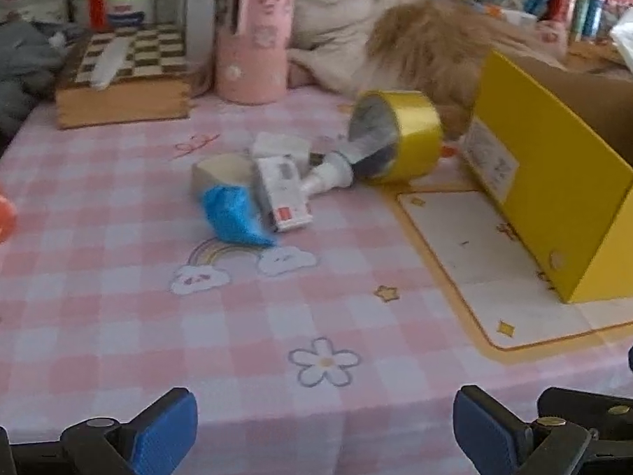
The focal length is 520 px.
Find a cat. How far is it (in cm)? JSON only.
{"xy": [365, 28], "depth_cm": 61.4}
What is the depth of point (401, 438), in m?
0.295
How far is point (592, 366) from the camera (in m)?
0.315
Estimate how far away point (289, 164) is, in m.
0.388
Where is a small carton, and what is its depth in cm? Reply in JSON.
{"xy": [280, 195], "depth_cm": 37.6}
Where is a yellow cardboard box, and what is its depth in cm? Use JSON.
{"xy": [622, 192], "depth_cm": 29.5}
